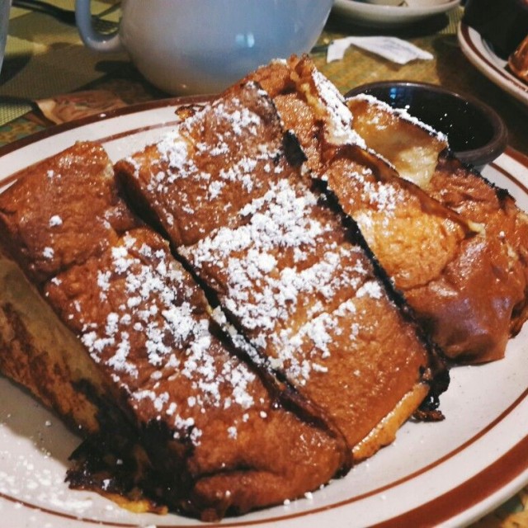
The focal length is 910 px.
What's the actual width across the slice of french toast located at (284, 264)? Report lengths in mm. 49 mm
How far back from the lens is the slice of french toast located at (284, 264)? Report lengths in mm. 295 mm
